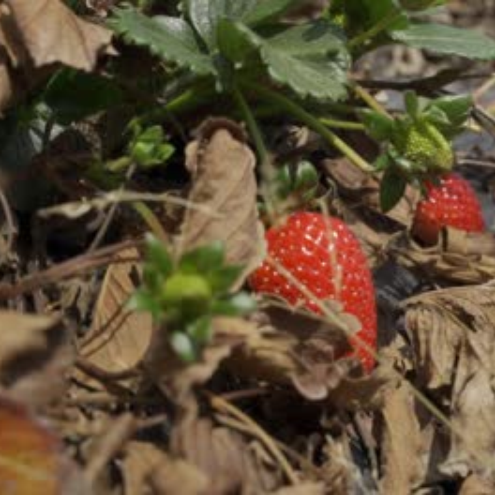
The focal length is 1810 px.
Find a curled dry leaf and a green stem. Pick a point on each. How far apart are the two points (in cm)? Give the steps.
Curled dry leaf: at (467, 364), depth ≈ 48.1 cm
Green stem: at (314, 124), depth ≈ 50.7 cm
Difference across the image ≈ 7.8 cm
Depth difference = 50.7 − 48.1 = 2.6 cm
Distance = √(difference across the image² + depth difference²) = √(7.8² + 2.6²) = 8.2 cm
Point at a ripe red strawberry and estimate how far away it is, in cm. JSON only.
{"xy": [321, 270], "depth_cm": 46.8}
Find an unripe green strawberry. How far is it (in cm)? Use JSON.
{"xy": [426, 149], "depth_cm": 49.7}
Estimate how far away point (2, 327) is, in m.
0.38
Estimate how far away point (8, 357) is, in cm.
38.4
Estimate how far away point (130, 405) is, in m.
0.43
